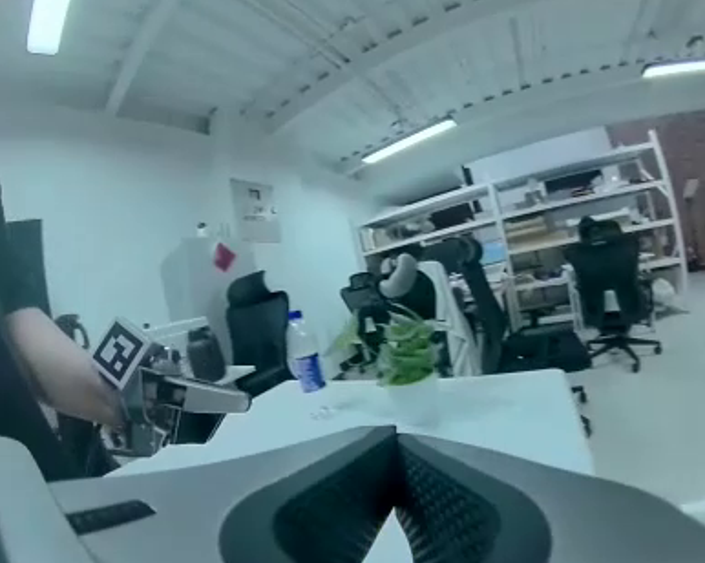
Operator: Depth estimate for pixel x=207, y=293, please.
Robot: 1.70 m
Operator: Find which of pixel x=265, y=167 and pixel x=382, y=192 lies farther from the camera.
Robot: pixel x=382, y=192
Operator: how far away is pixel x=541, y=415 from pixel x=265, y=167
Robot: 2.92 m
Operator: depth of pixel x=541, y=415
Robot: 0.34 m
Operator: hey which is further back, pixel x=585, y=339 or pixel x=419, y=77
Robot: pixel x=419, y=77
